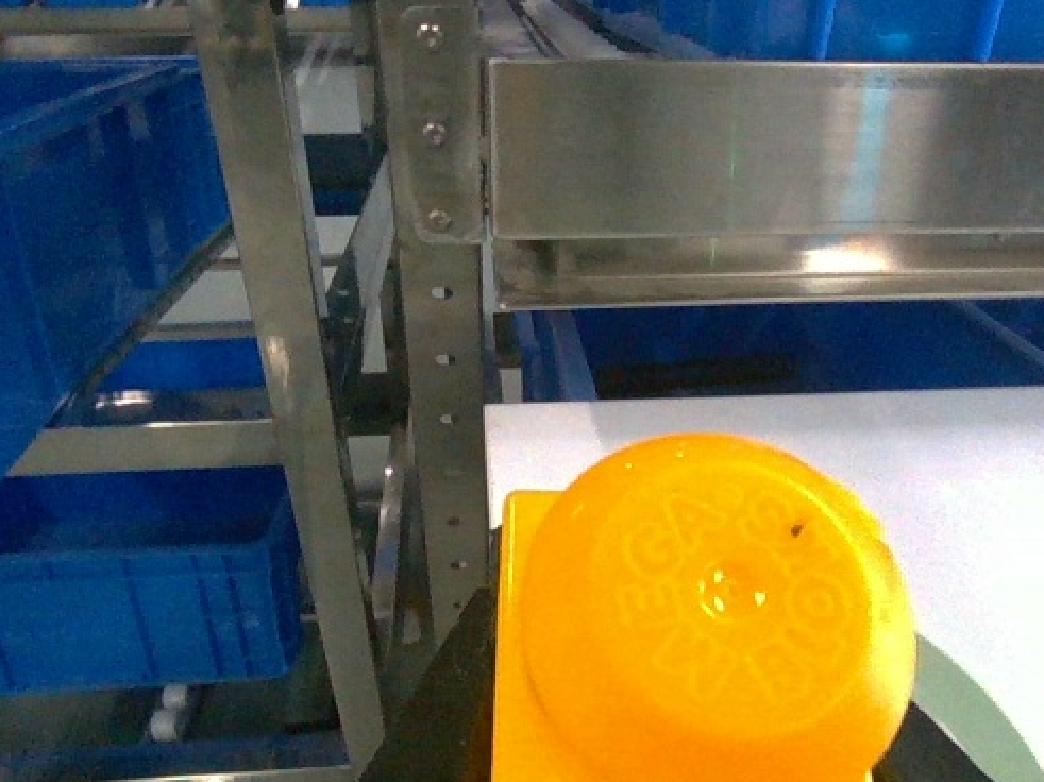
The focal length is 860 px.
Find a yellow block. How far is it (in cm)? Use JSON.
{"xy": [706, 670], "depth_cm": 6.1}
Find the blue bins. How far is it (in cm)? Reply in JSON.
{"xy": [5, 264], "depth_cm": 45.9}
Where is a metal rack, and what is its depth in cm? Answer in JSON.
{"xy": [283, 328], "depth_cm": 49.3}
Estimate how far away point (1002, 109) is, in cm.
33.9
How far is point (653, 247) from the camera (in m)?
0.384
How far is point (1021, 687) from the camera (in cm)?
32.2
